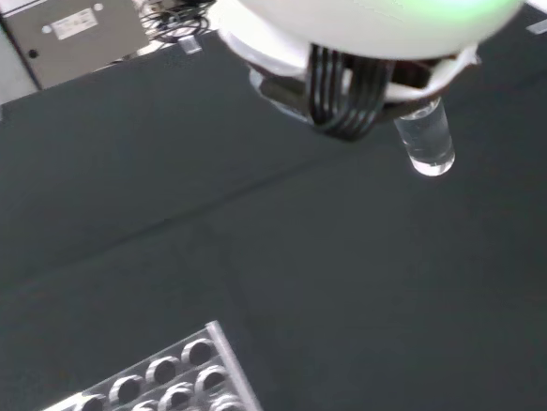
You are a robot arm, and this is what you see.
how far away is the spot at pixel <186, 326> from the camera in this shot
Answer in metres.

0.469

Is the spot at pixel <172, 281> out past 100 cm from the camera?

No

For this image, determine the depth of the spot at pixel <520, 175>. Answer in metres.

0.525

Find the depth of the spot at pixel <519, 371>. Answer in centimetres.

39.6

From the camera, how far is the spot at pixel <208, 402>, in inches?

15.6

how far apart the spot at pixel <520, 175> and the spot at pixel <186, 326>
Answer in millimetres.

328

